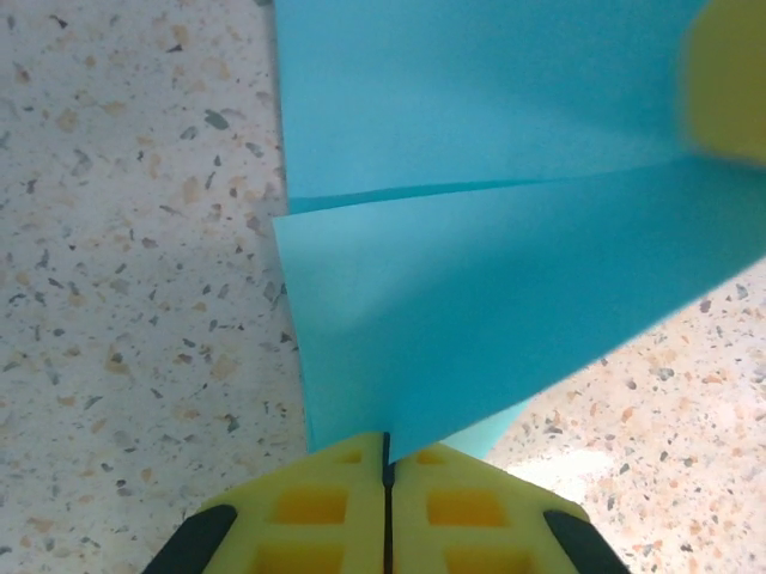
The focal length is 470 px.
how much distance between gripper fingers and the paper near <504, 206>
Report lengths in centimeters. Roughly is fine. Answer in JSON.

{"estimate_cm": 6}

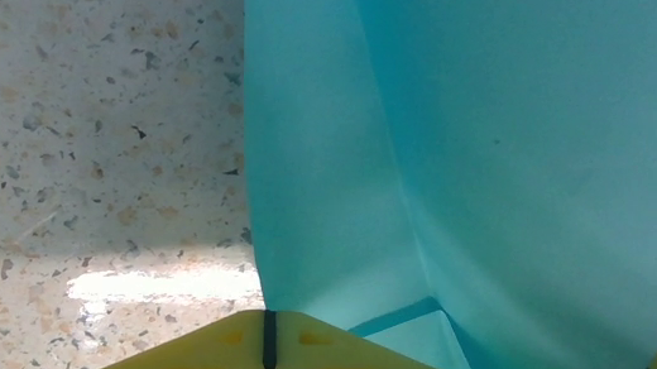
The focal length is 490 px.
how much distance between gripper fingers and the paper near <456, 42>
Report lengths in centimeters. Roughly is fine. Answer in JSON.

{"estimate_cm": 7}

